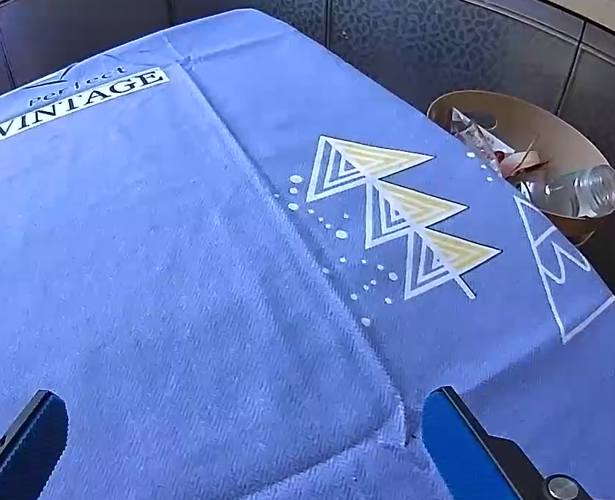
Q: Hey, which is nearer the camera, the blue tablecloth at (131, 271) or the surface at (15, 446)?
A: The surface at (15, 446) is nearer the lens.
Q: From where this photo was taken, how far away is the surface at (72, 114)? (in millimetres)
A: Roughly 328 mm from the viewpoint.
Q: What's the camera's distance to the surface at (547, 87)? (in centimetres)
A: About 51.1 cm.
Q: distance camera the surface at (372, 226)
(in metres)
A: Its depth is about 0.255 m.
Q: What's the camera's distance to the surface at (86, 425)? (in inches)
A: Somewhere near 6.6 in.
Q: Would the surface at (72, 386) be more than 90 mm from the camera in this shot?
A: yes
